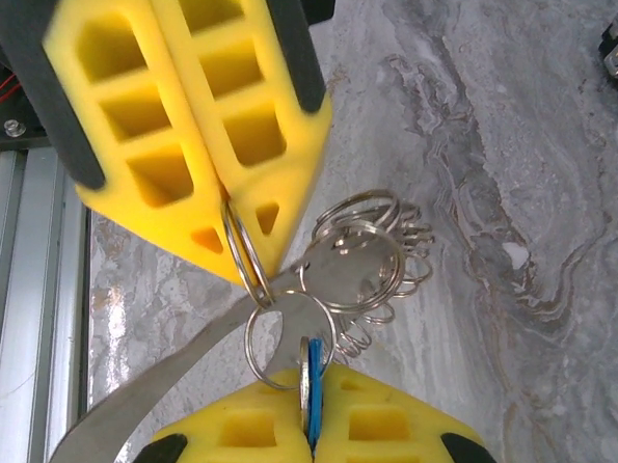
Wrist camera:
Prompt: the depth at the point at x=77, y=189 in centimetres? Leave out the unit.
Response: 7.4

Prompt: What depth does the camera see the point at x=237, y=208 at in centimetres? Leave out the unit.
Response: 7.8

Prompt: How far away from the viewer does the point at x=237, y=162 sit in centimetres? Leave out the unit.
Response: 7.6

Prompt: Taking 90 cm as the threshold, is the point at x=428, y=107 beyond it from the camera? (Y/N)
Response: N

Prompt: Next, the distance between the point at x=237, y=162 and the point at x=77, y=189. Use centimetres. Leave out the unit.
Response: 2.9

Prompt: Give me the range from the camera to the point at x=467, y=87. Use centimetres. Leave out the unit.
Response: 38.0

